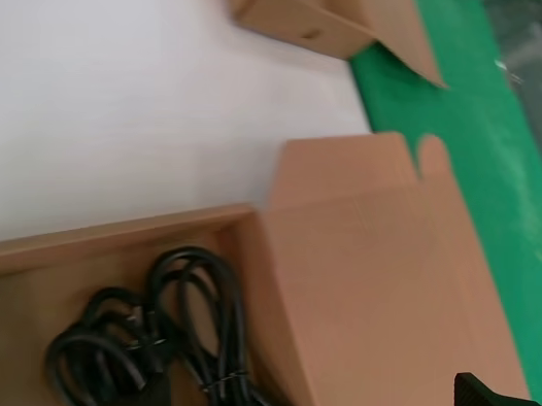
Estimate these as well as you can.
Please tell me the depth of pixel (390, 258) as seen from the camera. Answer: 318mm
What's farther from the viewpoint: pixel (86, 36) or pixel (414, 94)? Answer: pixel (414, 94)
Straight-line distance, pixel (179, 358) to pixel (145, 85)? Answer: 202mm
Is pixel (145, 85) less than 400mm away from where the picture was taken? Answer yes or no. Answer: yes
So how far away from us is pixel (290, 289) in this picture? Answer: 265mm
